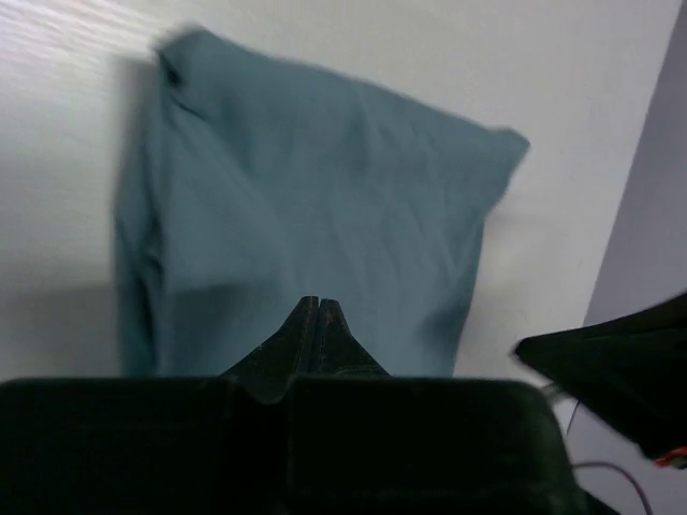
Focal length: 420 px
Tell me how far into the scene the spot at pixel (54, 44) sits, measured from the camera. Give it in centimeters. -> Approximately 15.7 cm.
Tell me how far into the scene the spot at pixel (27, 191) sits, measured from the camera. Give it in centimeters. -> Approximately 16.4 cm.
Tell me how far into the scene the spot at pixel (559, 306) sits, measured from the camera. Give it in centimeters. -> Approximately 58.9 cm.
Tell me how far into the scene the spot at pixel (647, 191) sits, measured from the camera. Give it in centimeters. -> Approximately 63.2 cm.
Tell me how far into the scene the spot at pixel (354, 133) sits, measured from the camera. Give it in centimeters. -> Approximately 23.9 cm.
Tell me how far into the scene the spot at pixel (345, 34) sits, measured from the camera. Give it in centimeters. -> Approximately 23.7 cm.
